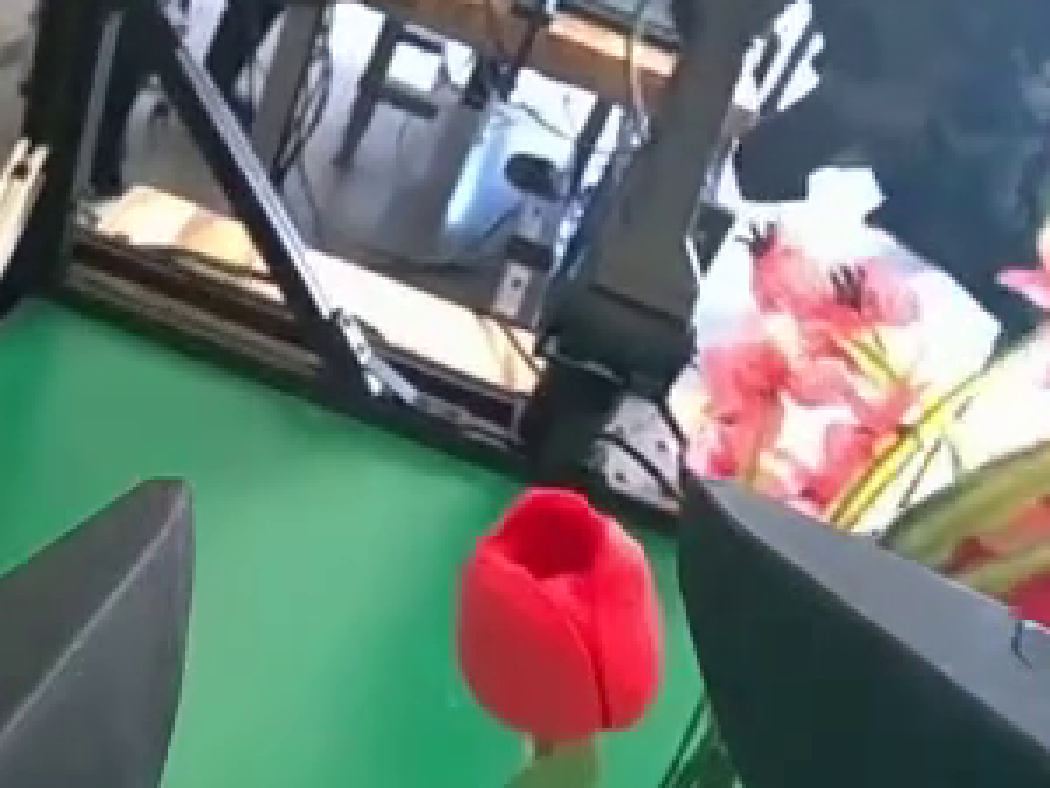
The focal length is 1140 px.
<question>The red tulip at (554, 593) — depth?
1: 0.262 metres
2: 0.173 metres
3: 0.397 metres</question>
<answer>2</answer>
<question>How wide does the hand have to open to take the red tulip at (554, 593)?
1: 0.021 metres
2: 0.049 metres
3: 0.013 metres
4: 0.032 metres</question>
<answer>4</answer>
